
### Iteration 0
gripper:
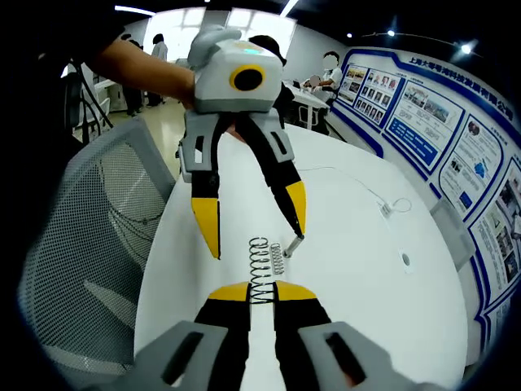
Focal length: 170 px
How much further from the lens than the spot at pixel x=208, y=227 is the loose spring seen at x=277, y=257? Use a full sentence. Subtracting the depth of the spot at pixel x=208, y=227 from that of the loose spring seen at x=277, y=257 gives 14.4 centimeters.
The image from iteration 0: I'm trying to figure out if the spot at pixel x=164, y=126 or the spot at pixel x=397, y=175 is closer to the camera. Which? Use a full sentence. Between the spot at pixel x=164, y=126 and the spot at pixel x=397, y=175, the one more in the foreground is the spot at pixel x=397, y=175.

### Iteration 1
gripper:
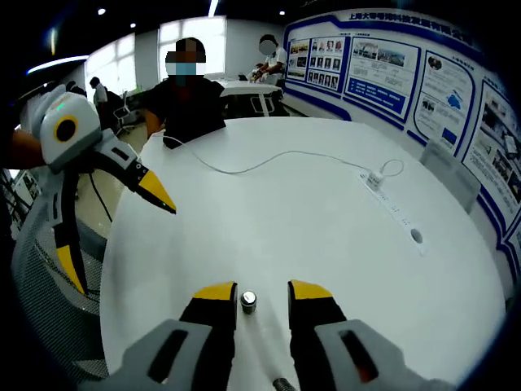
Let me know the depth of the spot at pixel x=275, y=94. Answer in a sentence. The distance from the camera to the spot at pixel x=275, y=94 comes out to 219.1 centimeters.
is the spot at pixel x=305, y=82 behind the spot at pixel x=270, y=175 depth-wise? yes
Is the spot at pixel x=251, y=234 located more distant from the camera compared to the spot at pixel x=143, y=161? no
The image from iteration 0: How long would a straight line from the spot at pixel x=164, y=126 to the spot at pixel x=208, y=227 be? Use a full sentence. The vector from the spot at pixel x=164, y=126 to the spot at pixel x=208, y=227 has a length of 269.5 centimeters.
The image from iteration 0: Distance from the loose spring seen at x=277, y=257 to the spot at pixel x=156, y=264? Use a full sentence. The Euclidean distance from the spot at pixel x=156, y=264 to the loose spring seen at x=277, y=257 measures 19.2 centimeters.
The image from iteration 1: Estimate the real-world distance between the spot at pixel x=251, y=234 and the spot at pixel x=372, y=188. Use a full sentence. The segment joining the spot at pixel x=251, y=234 and the spot at pixel x=372, y=188 has a length of 31.1 centimeters.
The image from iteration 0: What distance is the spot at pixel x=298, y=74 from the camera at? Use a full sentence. Seen from the camera, the spot at pixel x=298, y=74 lies at a depth of 350.4 centimeters.
